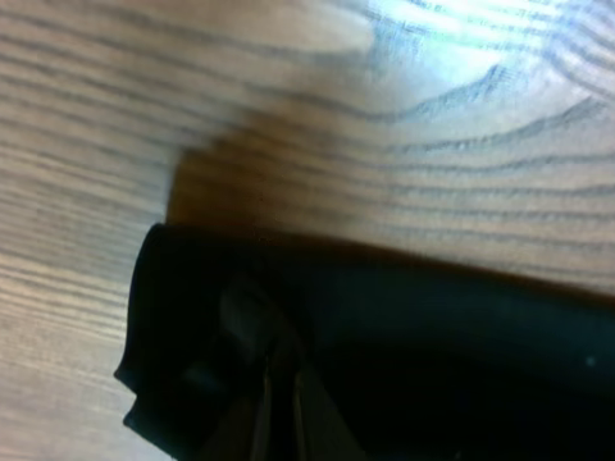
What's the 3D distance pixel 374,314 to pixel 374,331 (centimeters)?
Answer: 0.7
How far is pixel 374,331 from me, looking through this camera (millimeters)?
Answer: 162
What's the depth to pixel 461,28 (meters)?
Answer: 0.117
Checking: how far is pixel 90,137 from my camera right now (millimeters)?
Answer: 136
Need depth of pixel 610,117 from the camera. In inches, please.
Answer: 5.1
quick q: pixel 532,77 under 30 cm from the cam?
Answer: yep
